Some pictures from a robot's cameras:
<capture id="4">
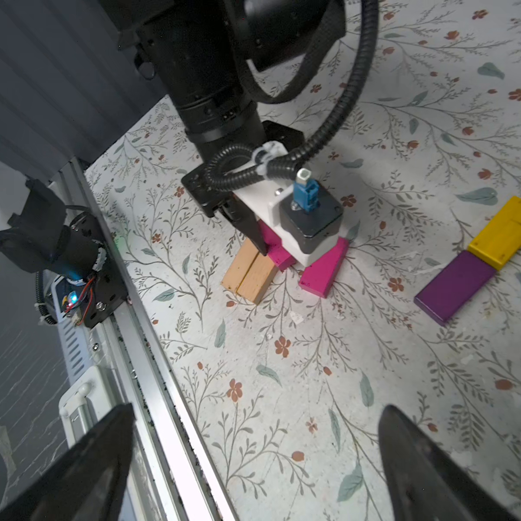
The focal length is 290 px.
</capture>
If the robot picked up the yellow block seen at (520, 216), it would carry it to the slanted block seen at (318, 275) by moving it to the left in the frame.
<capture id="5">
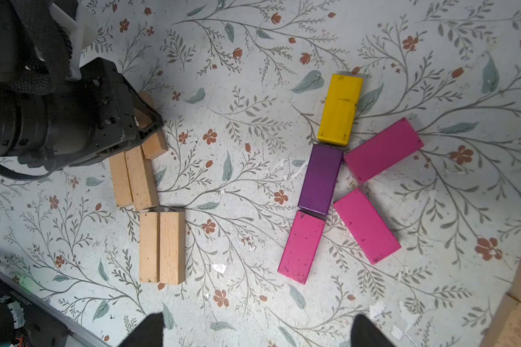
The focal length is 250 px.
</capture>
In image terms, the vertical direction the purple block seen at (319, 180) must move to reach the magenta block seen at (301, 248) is down.
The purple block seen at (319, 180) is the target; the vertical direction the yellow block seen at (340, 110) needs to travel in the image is down.
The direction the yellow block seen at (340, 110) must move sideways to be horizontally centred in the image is left.
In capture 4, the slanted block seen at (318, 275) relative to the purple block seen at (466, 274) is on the left.
